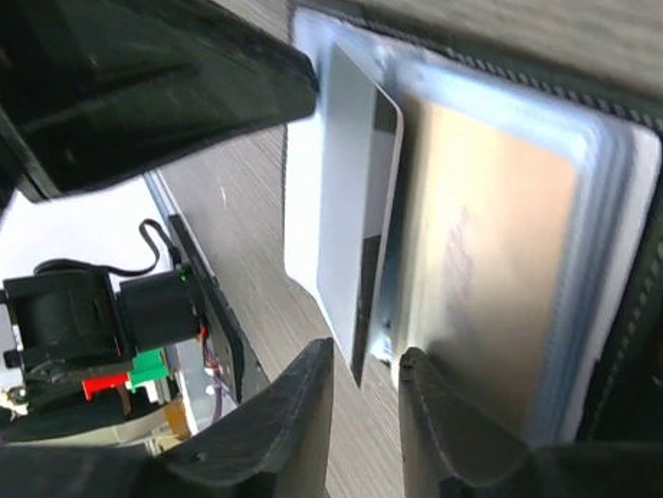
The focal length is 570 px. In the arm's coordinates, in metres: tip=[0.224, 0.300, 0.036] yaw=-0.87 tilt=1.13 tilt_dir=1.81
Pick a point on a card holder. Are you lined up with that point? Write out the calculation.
Card holder: pixel (627, 379)
Spot straight below the gripper: (436, 337)
Offset right in the image: about 0.062 m
Offset up in the image: about 0.026 m, after correcting for the viewing angle (in raw pixels, the point is below the landing spot)
Image right, in the arm's axes = (cos(yaw), sin(yaw)) = (cos(-0.87), sin(-0.87)) = (0.645, -0.764)
Image up, in the arm's axes = (-sin(yaw), cos(yaw)) = (0.764, 0.645)
Move = offset right * image right + offset up * image up = 0.062 * (0.645, -0.764) + 0.026 * (0.764, 0.645) = (0.060, -0.031) m
Goal = tip + move = (0.224, 0.300) + (0.060, -0.031) = (0.284, 0.269) m
Length of the move = sqrt(0.060^2 + (-0.031)^2) = 0.068 m
Lined up (within 0.02 m)? 0.068 >= 0.02, so no
